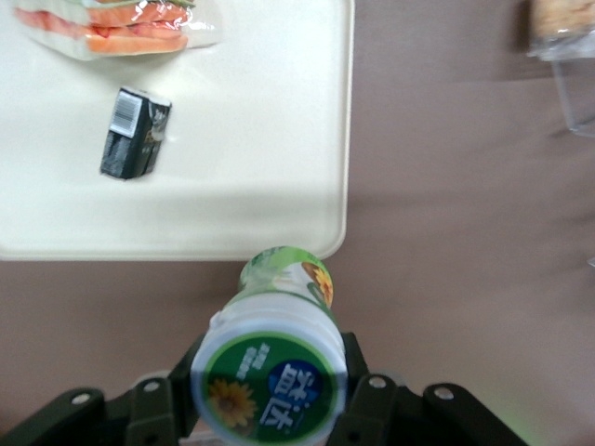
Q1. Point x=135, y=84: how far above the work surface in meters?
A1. Its height is 0.000 m.

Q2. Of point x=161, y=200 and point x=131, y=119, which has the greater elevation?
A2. Point x=131, y=119 is higher.

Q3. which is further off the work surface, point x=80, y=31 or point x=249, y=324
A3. Point x=249, y=324 is higher.

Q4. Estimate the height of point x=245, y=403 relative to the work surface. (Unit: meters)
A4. It's 0.254 m up.

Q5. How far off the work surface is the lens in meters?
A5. It's 0.355 m up.

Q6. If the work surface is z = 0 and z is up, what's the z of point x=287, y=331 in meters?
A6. Its height is 0.251 m.

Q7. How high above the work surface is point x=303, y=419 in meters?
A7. It's 0.255 m up.

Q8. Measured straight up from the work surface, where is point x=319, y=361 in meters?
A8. It's 0.253 m up.

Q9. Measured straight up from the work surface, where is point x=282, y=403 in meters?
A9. Its height is 0.255 m.

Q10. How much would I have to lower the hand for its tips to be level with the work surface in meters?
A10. The tips are 0.222 m up.

